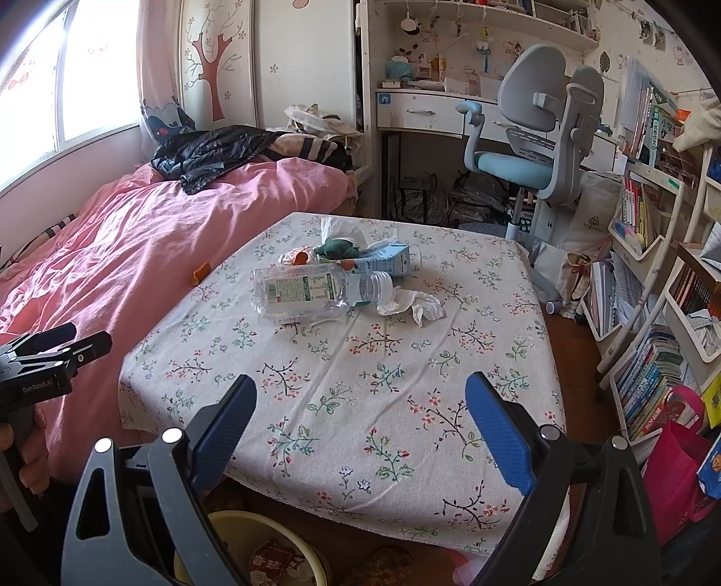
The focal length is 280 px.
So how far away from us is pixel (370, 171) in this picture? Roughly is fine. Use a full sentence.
Looking through the camera, pixel (370, 171) is about 1225 mm away.
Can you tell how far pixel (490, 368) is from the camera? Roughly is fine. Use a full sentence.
Pixel (490, 368) has a depth from the camera of 266 mm.
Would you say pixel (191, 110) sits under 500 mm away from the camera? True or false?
false
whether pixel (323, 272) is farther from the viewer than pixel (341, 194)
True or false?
false
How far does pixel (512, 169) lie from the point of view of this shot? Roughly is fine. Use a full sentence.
From the lens, pixel (512, 169) is about 694 mm away.
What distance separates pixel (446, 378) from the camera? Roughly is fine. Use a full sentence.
In camera coordinates, pixel (446, 378) has a depth of 262 mm.
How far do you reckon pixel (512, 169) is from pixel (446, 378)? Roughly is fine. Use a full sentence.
The direct distance between pixel (512, 169) and pixel (446, 378) works out to 758 mm.
